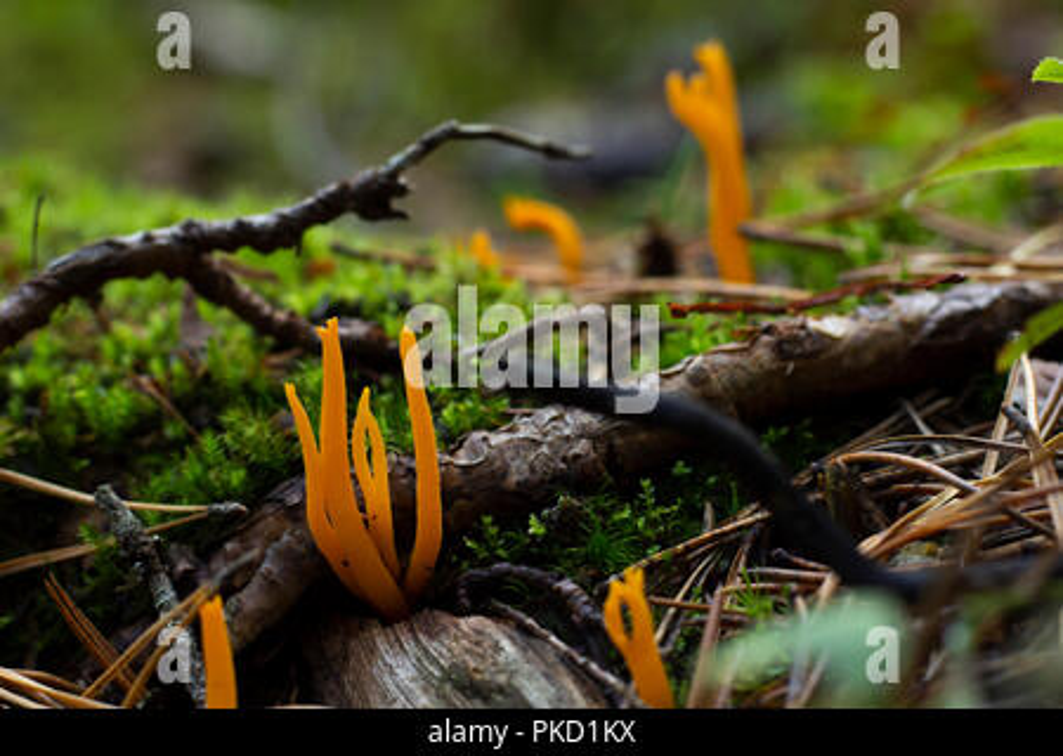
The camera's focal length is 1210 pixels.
The true width of the yellow coral fungus located at (336, 487) is 2.0 centimeters.
Along its longest axis, the small fungus in background located at (719, 152) measures 5.7 centimeters.
From where the picture was taken, the small fungus in background located at (719, 152) is about 28.7 centimeters away.
The actual length of the yellow coral fungus located at (336, 487) is close to 4.6 centimeters.
